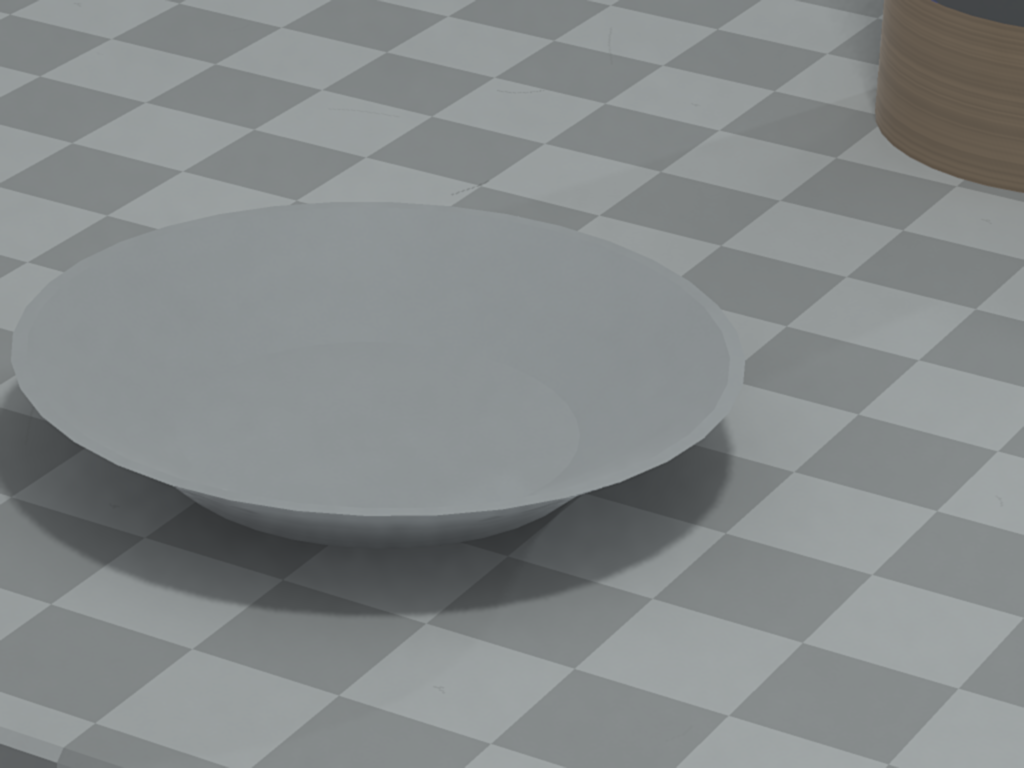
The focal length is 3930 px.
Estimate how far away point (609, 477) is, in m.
0.720
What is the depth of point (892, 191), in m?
0.903
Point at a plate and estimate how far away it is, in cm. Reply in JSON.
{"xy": [377, 367], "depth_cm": 80.0}
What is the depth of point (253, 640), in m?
0.705
